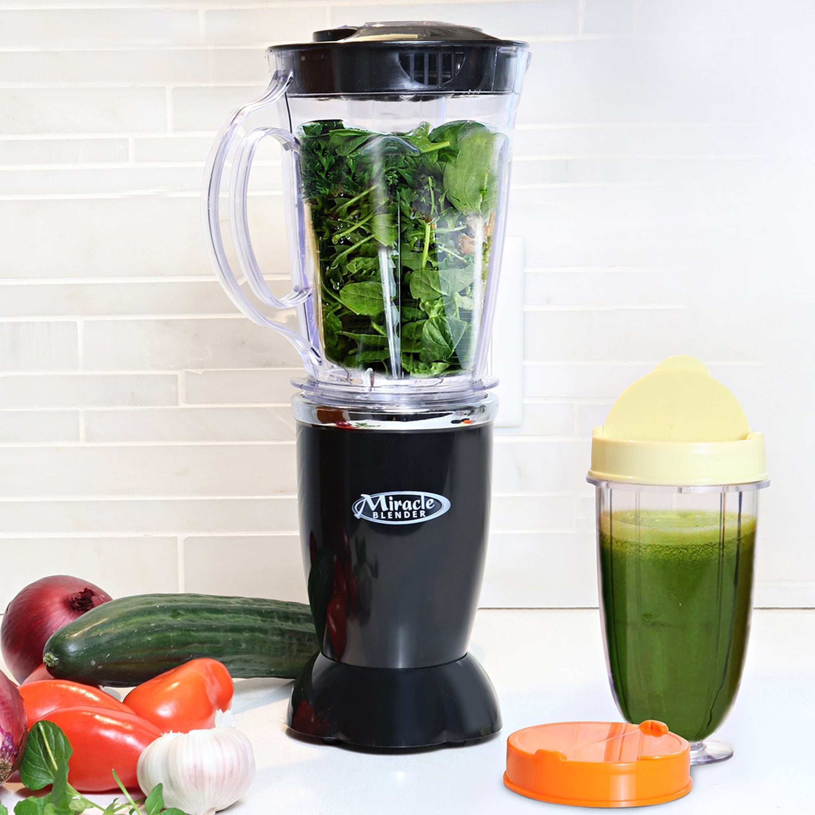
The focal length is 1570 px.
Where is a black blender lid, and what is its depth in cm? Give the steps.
Position in the image: (402, 60)
Edges: (270, 58), (525, 60)
Span in pixels = √((525 − 270)² + (60 − 58)²) = 255 px
Actual span ≈ 12.5 cm
Depth = focal length × actual span ÷ span in pixels = 1570 × 12.5 ÷ 255 = 77.0 cm
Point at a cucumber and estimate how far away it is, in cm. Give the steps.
Position in the image: (181, 638)
Edges: (45, 648), (313, 631)
Span in pixels = √((313 − 45)² + (648 − 631)²) = 269 px
Actual span ≈ 14.8 cm
Depth = focal length × actual span ÷ span in pixels = 1570 × 14.8 ÷ 269 = 86.4 cm
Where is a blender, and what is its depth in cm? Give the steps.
Position in the image: (384, 354)
Edges: (375, 27), (399, 745)
Span in pixels = √((399 − 375)² + (745 − 27)²) = 718 px
Actual span ≈ 36.6 cm
Depth = focal length × actual span ÷ span in pixels = 1570 × 36.6 ÷ 718 = 80.0 cm
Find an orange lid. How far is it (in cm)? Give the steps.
Position in the image: (598, 763)
Edges: (507, 762), (689, 765)
Span in pixels = √((689 − 507)² + (765 − 762)²) = 182 px
Actual span ≈ 8.6 cm
Depth = focal length × actual span ÷ span in pixels = 1570 × 8.6 ÷ 182 = 74.2 cm
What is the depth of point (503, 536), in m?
1.055
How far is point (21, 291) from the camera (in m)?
1.026
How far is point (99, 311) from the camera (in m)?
1.029
